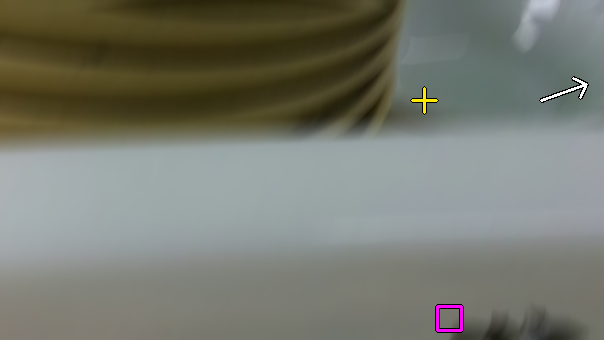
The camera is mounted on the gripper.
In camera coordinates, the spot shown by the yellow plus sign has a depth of 347 millimetres.
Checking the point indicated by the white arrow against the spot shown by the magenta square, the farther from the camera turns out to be the point indicated by the white arrow.
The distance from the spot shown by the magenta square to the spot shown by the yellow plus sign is 212 millimetres.
